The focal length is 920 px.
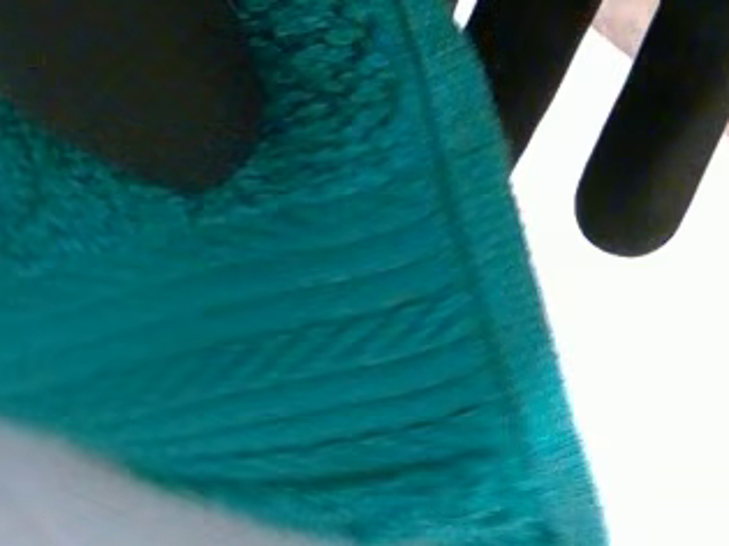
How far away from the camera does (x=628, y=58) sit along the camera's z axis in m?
0.596

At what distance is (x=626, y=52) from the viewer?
1.964 ft

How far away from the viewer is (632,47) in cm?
59.5

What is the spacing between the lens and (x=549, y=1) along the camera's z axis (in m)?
0.137
